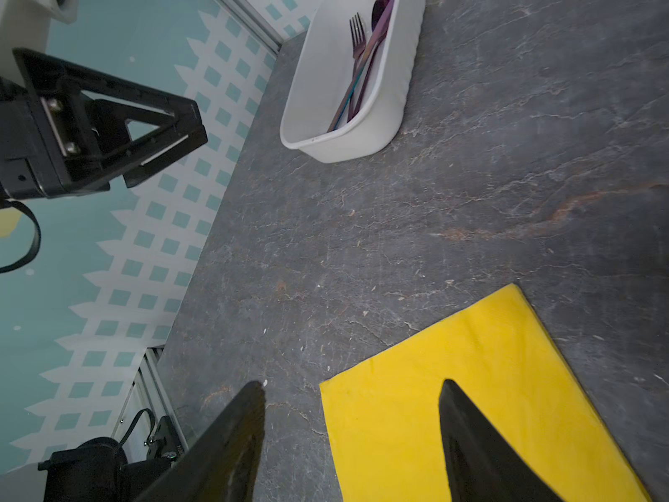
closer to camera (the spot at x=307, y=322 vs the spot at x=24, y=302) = spot at x=307, y=322
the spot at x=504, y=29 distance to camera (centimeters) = 25.5
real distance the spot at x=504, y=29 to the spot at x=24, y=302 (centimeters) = 80.0
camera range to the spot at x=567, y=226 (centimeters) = 18.5
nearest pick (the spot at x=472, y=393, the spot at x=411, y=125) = spot at x=472, y=393
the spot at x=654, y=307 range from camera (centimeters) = 14.8
